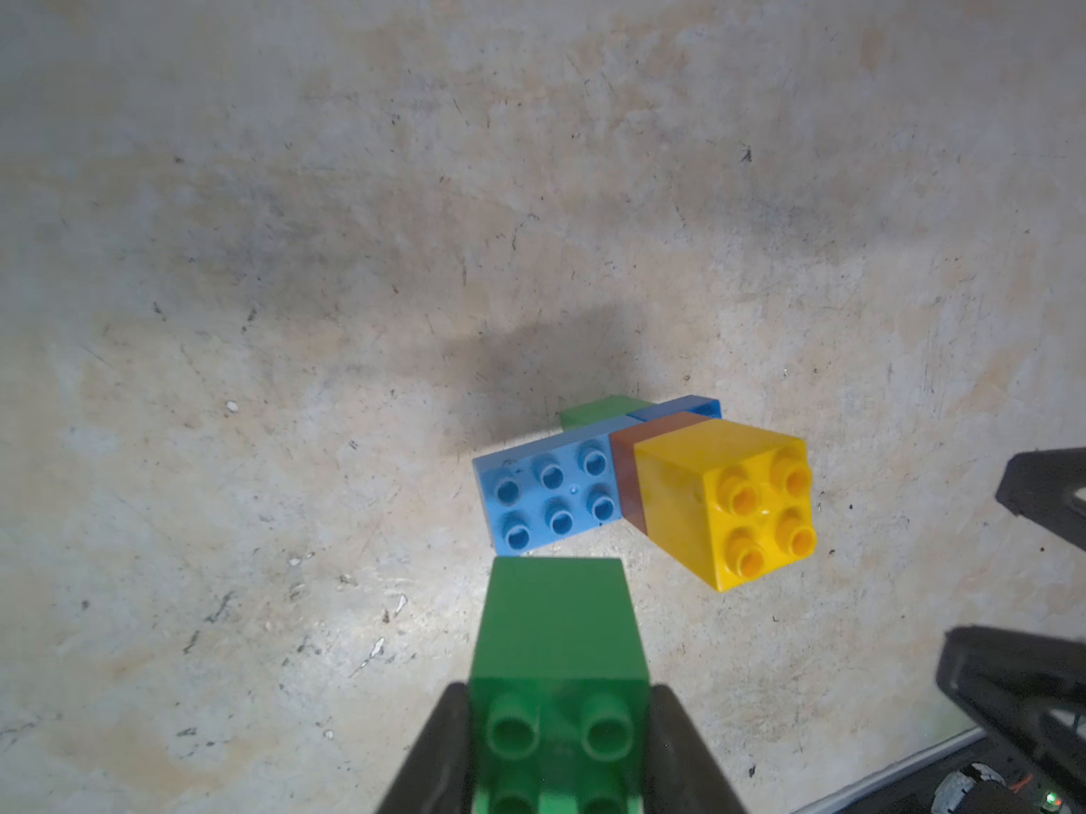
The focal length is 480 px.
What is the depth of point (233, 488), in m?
0.191
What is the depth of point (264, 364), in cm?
18.7
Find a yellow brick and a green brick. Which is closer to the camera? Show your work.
Yellow brick: at (721, 472), depth ~ 12.0 cm
Green brick: at (558, 669), depth ~ 7.8 cm
Comparison: 7.8 < 12.0
Closer: green brick
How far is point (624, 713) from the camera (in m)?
0.075
